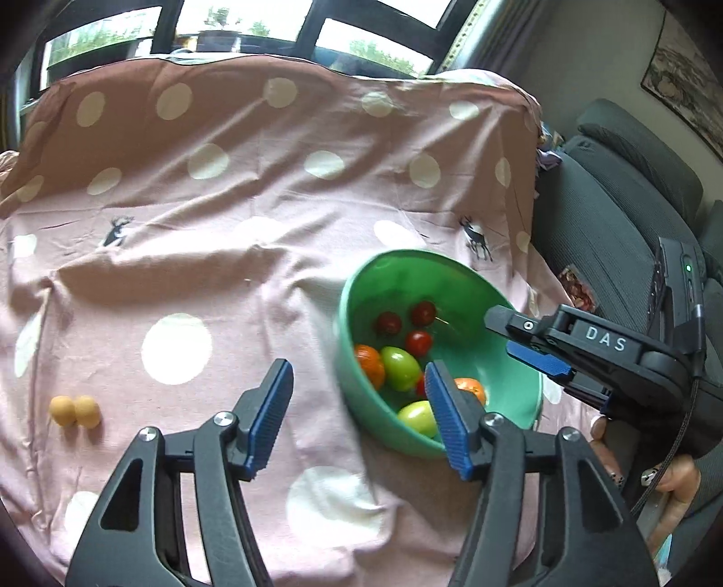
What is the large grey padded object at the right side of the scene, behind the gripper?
A sofa
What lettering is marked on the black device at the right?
The letters "DAS" are printed on it in a light colour.
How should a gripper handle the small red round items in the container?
It should grasp them gently with light pressure to avoid crushing them.
how far is it the pink cloth at pixel (225,204) to the green bowl at pixel (505,375)
Report lengths in cm. Format: JSON
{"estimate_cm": 40.3}
